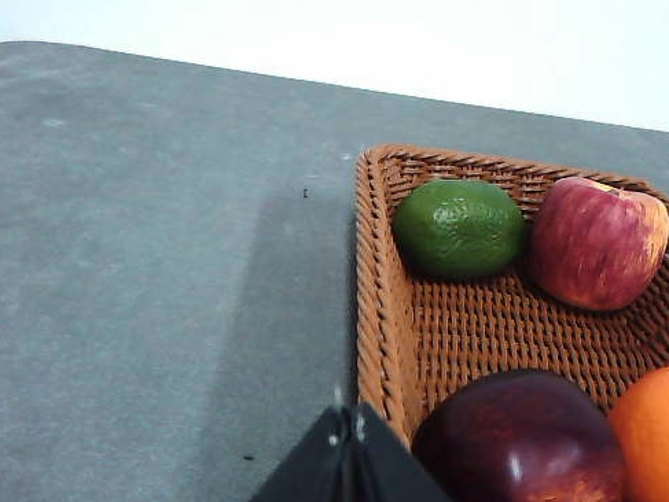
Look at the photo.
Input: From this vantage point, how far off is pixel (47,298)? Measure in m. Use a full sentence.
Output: The distance between the camera and pixel (47,298) comes out to 0.326 metres.
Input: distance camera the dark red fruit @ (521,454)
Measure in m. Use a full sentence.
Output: The dark red fruit @ (521,454) is at a depth of 0.186 metres.
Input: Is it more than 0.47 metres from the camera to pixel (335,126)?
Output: yes
